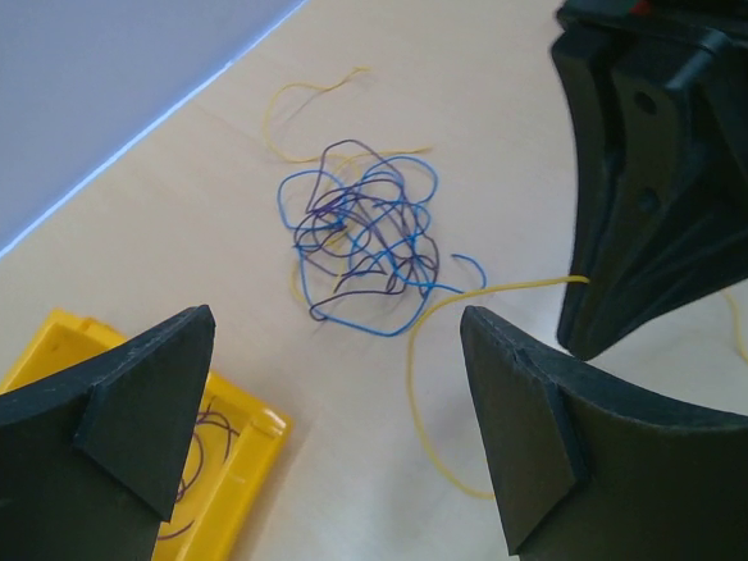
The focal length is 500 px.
1. What left-right shift would put the TCP in line with the yellow plastic bin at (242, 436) in cm?
6.3 to the left
2. Would a 4 centimeters advance of the TCP along its approach vector fall short of the yellow plastic bin?
no
